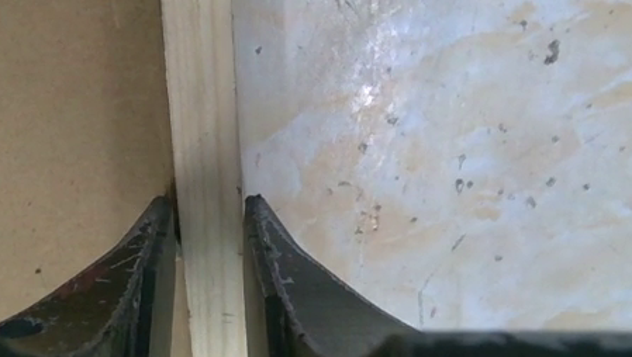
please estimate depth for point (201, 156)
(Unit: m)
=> 0.144 metres.
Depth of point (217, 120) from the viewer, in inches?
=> Estimated at 5.6 inches.
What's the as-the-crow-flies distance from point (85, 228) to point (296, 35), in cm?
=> They're about 7.3 centimetres apart.
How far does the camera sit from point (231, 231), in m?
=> Somewhere near 0.153 metres.
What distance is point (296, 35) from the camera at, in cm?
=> Estimated at 14.7 centimetres.
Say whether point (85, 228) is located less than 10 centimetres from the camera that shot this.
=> no
